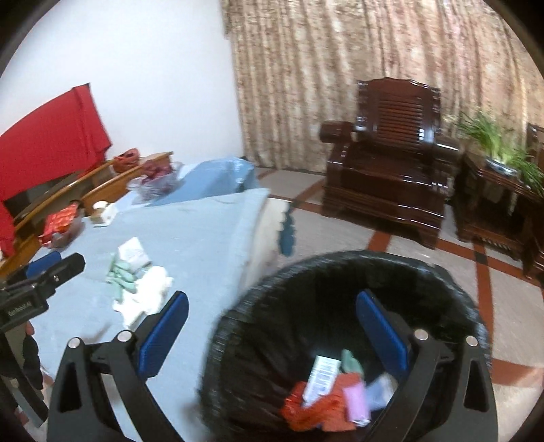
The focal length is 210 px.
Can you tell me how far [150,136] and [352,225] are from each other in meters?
1.897

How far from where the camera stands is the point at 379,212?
3.630 ft

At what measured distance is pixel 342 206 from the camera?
1.267m

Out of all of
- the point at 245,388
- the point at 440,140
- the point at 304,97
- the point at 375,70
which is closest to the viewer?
the point at 245,388

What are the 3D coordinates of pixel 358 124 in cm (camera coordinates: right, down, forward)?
(68.5, -85.2, 140.8)

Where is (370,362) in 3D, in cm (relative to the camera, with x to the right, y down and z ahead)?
(19.0, 25.3, 31.3)

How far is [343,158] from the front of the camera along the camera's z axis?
3.819 feet

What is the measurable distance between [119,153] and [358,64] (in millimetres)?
2220

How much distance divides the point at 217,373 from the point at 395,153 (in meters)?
1.705

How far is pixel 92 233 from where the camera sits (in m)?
0.580

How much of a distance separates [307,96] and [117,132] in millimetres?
1846

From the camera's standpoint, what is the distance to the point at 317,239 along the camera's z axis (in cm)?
120.4

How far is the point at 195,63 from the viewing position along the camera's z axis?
1.621 metres

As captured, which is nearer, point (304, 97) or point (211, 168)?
point (211, 168)

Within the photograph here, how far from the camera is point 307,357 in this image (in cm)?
35.9

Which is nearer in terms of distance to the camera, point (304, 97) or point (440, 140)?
point (440, 140)

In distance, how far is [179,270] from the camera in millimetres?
358

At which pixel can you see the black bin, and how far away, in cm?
(272, 357), 27.9 cm
